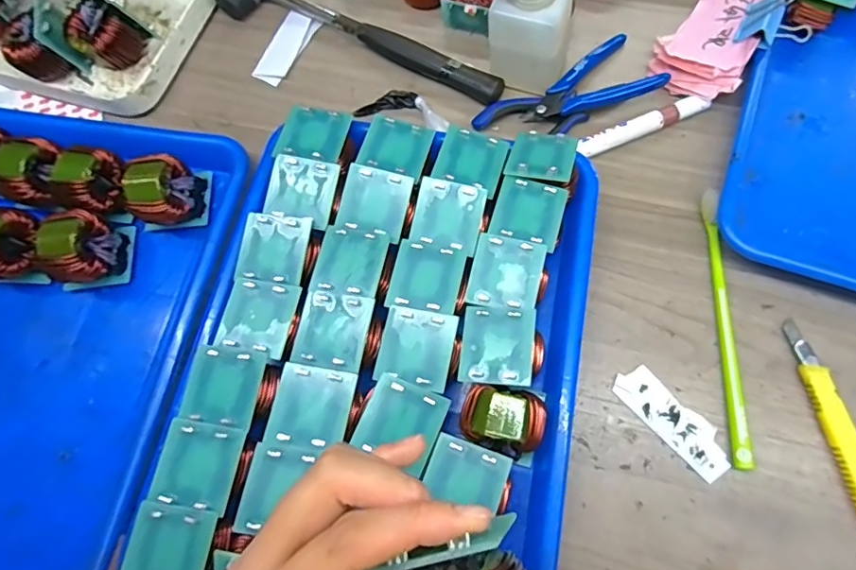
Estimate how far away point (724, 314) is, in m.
0.36
